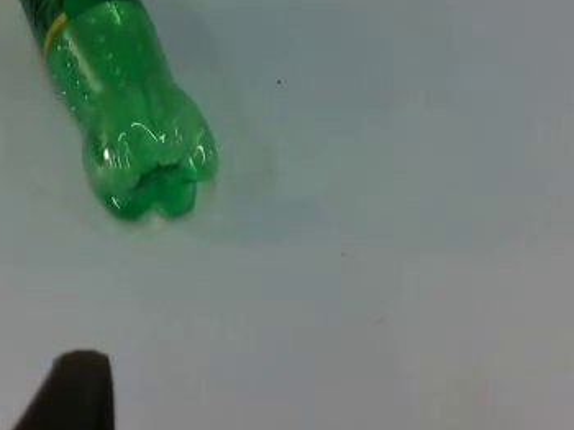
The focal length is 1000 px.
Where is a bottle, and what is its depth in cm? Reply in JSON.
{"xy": [148, 137], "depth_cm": 44.9}
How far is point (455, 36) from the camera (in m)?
0.538
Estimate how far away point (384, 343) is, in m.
0.423
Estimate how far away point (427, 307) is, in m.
0.433
